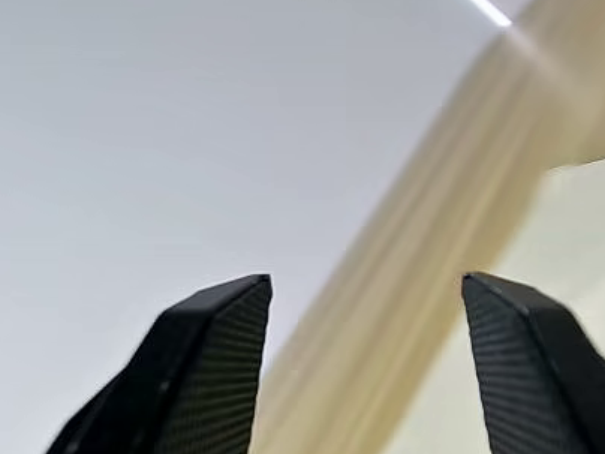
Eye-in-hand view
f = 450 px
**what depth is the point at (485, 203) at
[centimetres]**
46.5 centimetres

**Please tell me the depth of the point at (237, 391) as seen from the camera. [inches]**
3.2 inches

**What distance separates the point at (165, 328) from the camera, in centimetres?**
7.1 centimetres

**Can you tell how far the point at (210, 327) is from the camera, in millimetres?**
71 millimetres

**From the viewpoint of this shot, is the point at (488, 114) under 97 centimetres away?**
yep

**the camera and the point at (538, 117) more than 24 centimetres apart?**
yep

